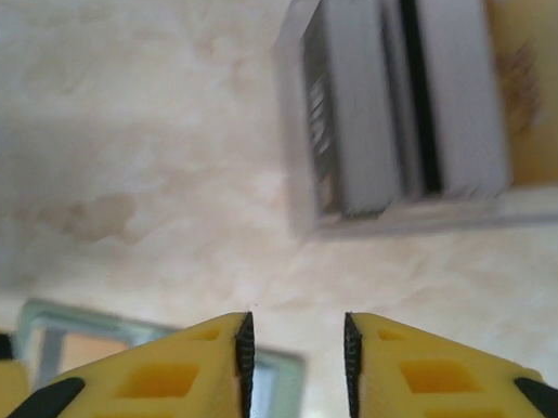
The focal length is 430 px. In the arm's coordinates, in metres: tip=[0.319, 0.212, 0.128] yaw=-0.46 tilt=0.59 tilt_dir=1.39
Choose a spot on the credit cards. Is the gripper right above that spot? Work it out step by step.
Credit cards: at (454, 81)
Spot straight below the gripper: (342, 270)
Error right in the image ≈ 0.045 m
Error up in the image ≈ 0.073 m
Image right, in the arm's axes = (cos(yaw), sin(yaw)) = (cos(-0.46), sin(-0.46)) = (0.896, -0.444)
Image up, in the arm's axes = (-sin(yaw), cos(yaw)) = (0.444, 0.896)
Move = error right × image right + error up × image up = 0.045 × (0.896, -0.444) + 0.073 × (0.444, 0.896) = (0.073, 0.045) m
Target = tip + move = (0.319, 0.212) + (0.073, 0.045) = (0.392, 0.257) m
Distance to move = √(0.073² + 0.045²) = 0.086 m
Lined up (within 0.02 m)? 0.086 ≥ 0.02, so no
